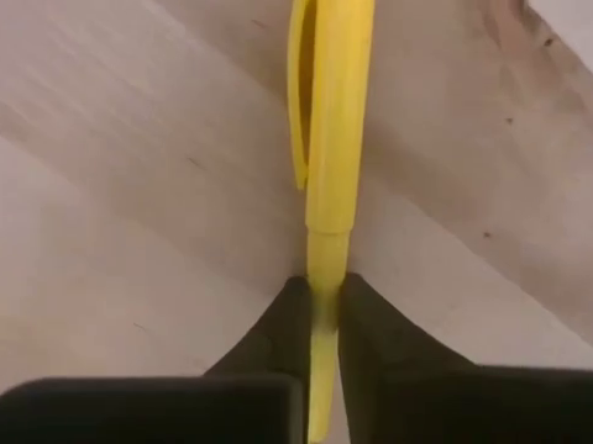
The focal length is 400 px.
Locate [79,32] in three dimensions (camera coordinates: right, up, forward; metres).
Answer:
(-0.046, 0.040, 0.082)

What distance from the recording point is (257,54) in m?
0.086

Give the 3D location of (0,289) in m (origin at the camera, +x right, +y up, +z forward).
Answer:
(-0.084, -0.019, 0.109)

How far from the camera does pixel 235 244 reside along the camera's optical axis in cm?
10.6

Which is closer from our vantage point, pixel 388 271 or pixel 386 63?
pixel 386 63

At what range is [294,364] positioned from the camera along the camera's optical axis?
6.1 centimetres

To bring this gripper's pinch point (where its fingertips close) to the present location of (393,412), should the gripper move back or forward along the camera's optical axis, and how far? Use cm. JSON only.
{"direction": "back", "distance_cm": 5.0}

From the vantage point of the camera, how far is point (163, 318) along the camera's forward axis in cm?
11.6

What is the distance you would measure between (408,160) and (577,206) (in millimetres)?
48

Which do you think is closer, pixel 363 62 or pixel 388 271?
pixel 363 62

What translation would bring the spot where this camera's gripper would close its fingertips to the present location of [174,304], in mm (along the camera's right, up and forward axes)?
(-41, -4, 4)

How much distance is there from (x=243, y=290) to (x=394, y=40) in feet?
0.240

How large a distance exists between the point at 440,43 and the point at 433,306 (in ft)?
0.233

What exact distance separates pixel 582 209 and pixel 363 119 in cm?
6.3

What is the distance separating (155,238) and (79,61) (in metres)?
0.045

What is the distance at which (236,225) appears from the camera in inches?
4.07

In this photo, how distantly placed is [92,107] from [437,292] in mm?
102

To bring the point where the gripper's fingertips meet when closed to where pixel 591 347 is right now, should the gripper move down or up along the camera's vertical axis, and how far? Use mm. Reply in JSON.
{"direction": "down", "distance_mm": 20}

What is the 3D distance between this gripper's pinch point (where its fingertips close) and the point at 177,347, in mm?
48

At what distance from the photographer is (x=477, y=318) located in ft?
0.398

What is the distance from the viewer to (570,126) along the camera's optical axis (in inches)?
3.78

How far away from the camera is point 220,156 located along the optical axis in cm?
9.5

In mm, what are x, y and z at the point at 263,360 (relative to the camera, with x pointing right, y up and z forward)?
(-5, -21, 61)

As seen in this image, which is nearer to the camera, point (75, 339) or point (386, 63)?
point (386, 63)

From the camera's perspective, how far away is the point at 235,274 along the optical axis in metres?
0.110
